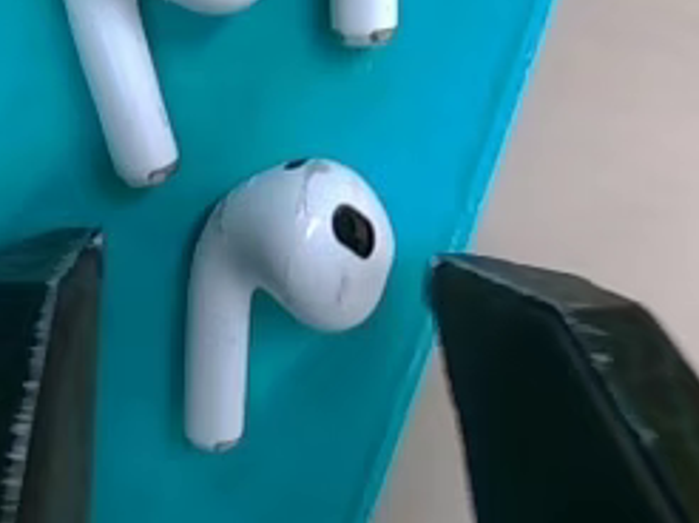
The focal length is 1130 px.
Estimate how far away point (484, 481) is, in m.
0.096
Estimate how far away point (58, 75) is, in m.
0.098
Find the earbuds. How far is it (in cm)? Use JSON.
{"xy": [291, 254], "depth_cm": 9.9}
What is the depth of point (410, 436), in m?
0.118
